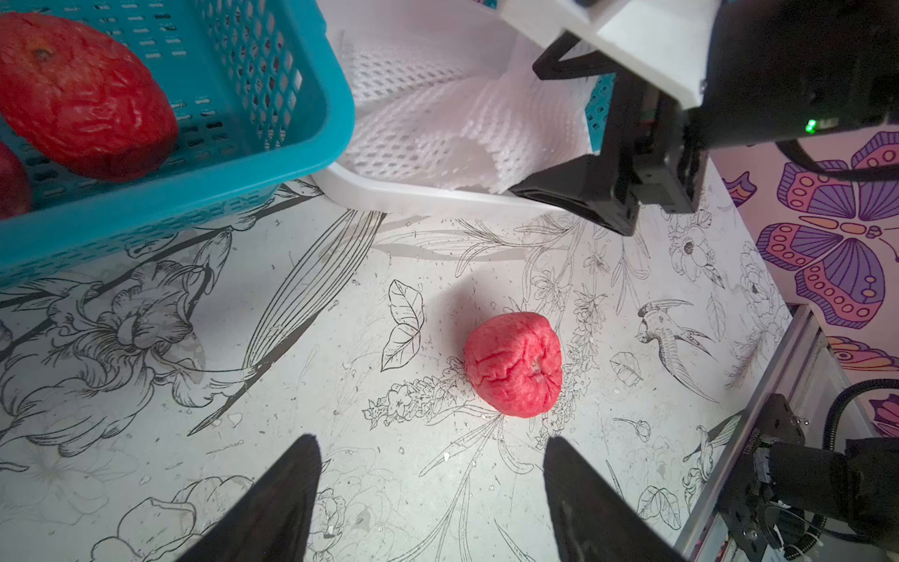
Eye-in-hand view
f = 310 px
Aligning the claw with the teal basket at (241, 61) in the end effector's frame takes 12 cm to the left and 11 cm up.
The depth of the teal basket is 20 cm.
